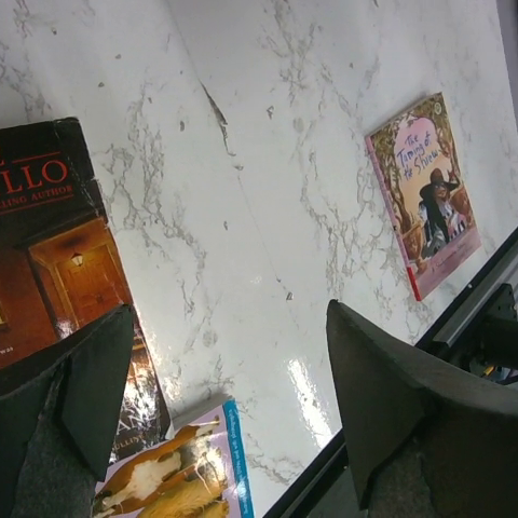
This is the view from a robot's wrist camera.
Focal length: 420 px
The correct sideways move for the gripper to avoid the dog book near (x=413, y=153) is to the left.
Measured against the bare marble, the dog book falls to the right in the image.
